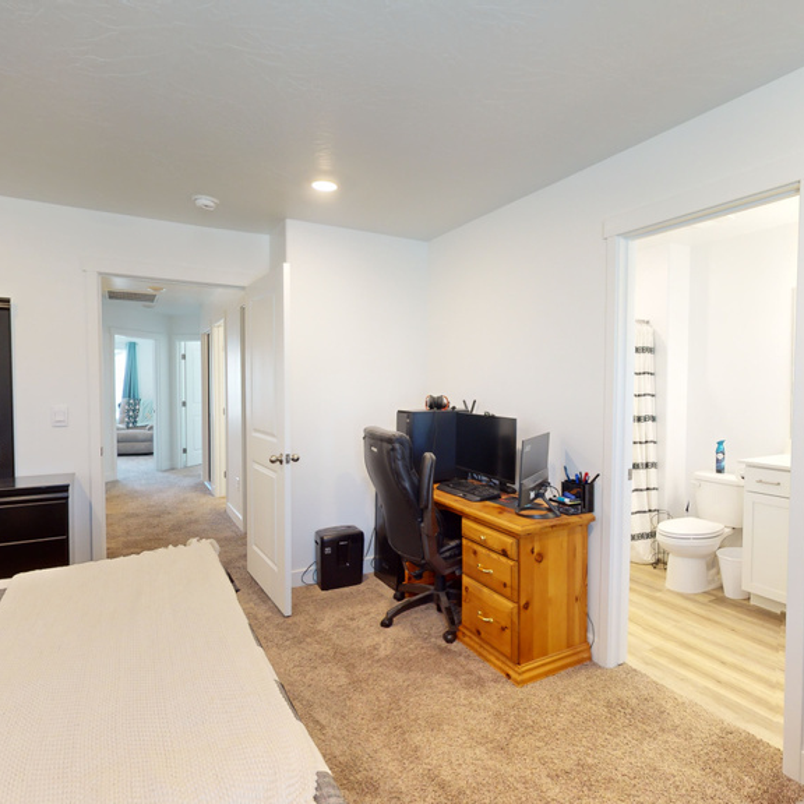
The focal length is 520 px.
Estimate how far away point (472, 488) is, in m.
3.05
